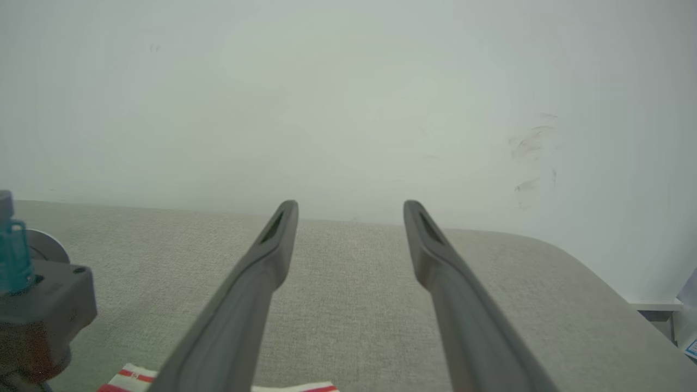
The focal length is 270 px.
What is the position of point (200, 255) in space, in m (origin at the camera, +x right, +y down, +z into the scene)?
(-0.175, 0.074, 0.311)

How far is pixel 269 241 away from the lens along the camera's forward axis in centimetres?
8.8

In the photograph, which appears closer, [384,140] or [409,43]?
[409,43]

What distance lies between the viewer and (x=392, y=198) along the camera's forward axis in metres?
0.58

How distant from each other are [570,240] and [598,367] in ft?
1.65

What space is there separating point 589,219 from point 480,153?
320mm

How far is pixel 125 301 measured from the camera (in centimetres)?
24.1

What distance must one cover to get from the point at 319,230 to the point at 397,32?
37.0cm

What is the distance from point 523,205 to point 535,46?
31.8 cm

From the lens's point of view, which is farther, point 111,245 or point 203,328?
point 111,245

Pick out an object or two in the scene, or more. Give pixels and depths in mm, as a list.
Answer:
- pale wall (348,81): 497 mm

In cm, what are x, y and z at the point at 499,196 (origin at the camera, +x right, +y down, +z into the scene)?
(33.3, 0.8, 57.1)

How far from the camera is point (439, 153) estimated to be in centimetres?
54.1

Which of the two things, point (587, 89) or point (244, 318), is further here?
point (587, 89)

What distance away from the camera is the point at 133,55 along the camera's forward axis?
495 mm

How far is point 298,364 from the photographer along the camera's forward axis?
201mm

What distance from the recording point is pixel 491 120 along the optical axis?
1.673 feet

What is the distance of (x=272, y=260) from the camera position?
0.08 meters
